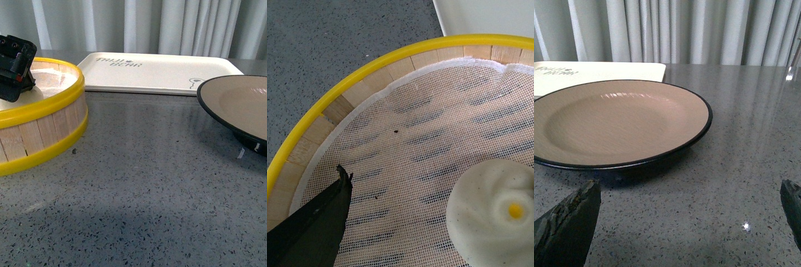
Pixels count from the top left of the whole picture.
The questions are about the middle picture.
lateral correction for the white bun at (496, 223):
right
